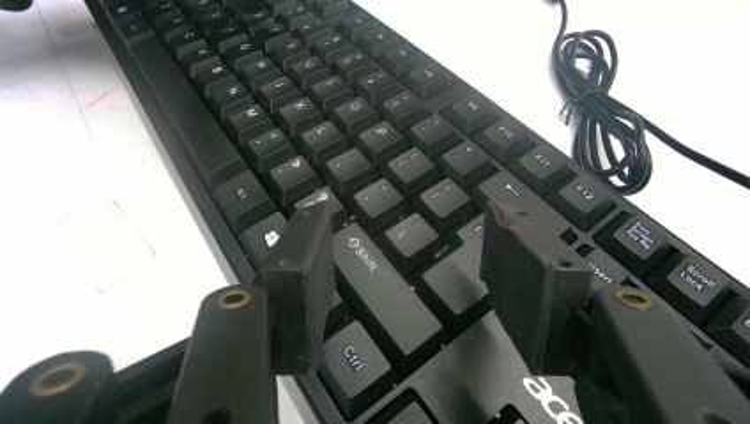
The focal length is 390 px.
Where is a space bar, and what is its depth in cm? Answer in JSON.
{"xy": [216, 161], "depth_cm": 15.0}
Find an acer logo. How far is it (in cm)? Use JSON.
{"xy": [535, 387], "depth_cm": 10.5}
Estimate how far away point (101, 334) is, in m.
0.129
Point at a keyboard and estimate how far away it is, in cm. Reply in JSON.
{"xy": [305, 110], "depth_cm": 16.4}
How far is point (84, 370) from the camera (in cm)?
5.6
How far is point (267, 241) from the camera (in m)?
0.129
